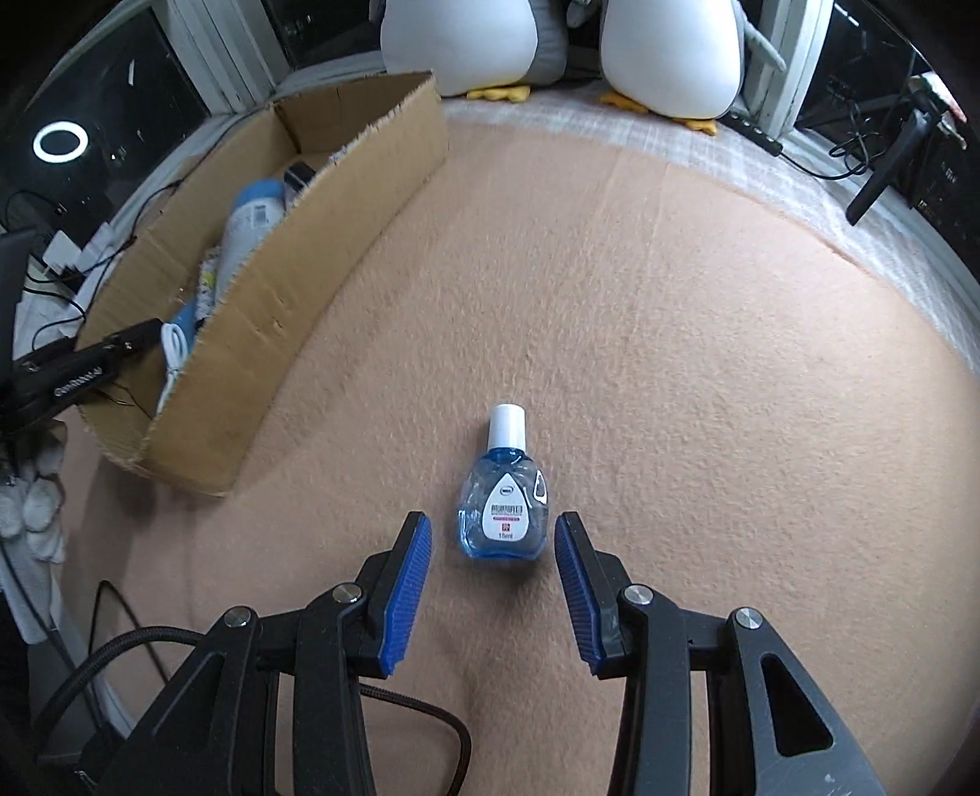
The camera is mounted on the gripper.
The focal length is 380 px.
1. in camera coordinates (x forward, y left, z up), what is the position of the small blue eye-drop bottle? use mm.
(122, -4, -22)
